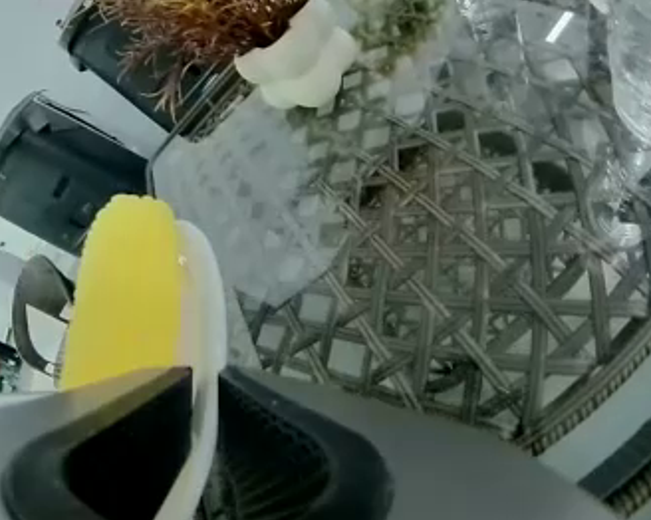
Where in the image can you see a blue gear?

not in this picture

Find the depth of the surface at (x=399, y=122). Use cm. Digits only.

24.5

